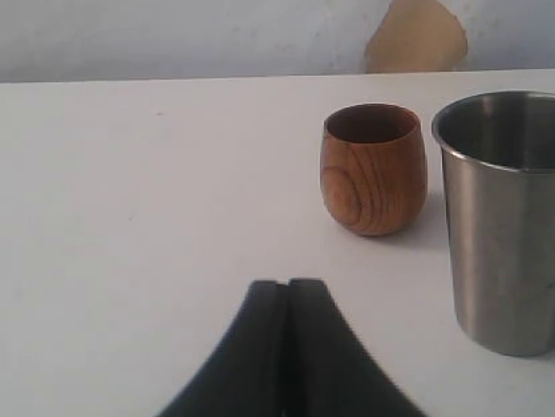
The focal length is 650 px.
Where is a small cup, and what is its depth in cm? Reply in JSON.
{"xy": [373, 177], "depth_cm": 40.4}
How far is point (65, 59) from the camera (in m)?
0.797
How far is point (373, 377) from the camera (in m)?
0.082
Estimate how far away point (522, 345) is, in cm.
33.9
